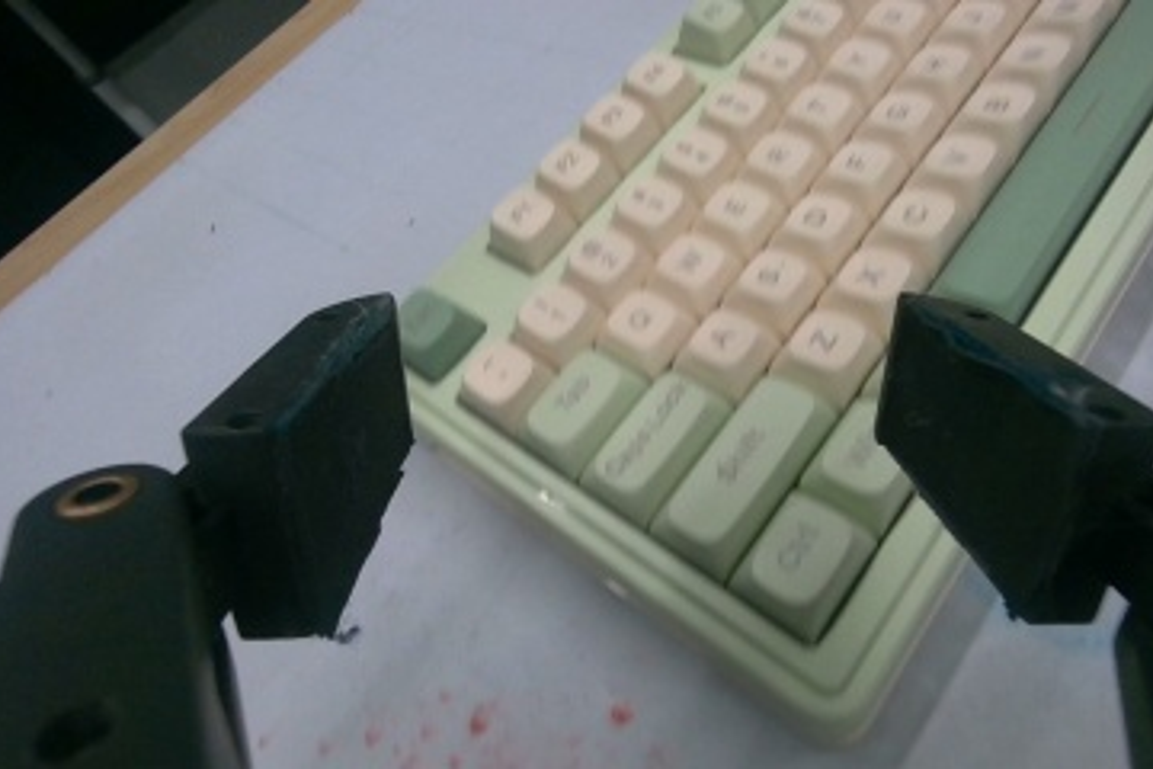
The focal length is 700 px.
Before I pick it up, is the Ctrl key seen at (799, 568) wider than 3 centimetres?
no
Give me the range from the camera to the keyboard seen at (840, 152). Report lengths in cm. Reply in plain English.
Looking through the camera, the keyboard seen at (840, 152) is about 16.6 centimetres away.
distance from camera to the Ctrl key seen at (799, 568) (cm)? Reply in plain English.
The camera sees the Ctrl key seen at (799, 568) at a depth of 12.0 centimetres.
